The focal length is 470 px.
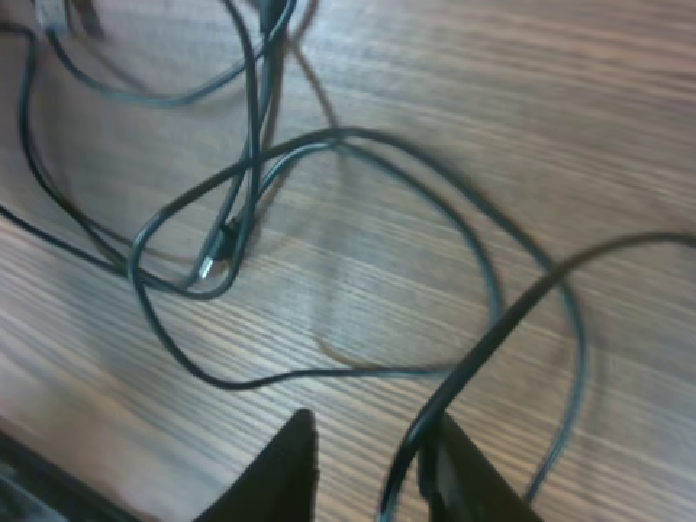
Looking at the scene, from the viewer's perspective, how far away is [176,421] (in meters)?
0.296

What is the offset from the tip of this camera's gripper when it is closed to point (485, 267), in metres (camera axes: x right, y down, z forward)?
(0.045, -0.032, 0.076)

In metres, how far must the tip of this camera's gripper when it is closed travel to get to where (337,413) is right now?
0.141

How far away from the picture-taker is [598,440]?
17.2cm

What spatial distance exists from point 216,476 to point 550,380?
0.219 metres

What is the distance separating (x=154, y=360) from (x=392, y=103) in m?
0.209

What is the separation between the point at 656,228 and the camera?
5.53 inches

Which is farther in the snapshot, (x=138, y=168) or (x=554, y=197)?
(x=138, y=168)

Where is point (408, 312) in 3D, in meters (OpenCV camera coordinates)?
(0.025, 0.021, 0.192)

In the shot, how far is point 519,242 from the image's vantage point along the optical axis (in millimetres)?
162

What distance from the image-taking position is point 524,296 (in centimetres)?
16.5

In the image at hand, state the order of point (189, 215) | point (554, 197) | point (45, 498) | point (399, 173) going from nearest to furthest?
point (554, 197), point (399, 173), point (189, 215), point (45, 498)

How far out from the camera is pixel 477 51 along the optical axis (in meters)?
0.148

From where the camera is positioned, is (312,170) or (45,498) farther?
(45,498)

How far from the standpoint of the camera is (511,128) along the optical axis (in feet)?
0.496

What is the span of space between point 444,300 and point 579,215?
59mm

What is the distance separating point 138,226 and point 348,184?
128 millimetres

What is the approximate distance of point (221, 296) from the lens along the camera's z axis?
23.9 cm

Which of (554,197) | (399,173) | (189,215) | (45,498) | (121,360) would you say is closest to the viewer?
(554,197)

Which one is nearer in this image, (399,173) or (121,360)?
(399,173)

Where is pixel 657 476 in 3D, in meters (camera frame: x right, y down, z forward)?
(0.114, 0.079, 0.166)

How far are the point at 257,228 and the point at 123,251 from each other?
0.314ft

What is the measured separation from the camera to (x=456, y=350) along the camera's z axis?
0.188m

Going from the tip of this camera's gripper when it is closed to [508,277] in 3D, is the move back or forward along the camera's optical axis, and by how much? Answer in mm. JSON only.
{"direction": "forward", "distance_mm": 73}

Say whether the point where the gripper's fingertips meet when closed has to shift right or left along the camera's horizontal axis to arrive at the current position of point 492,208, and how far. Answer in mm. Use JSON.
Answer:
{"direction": "right", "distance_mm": 46}

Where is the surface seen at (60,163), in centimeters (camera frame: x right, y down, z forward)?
(-15.7, -5.4, 26.4)

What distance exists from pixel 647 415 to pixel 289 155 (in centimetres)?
16.6
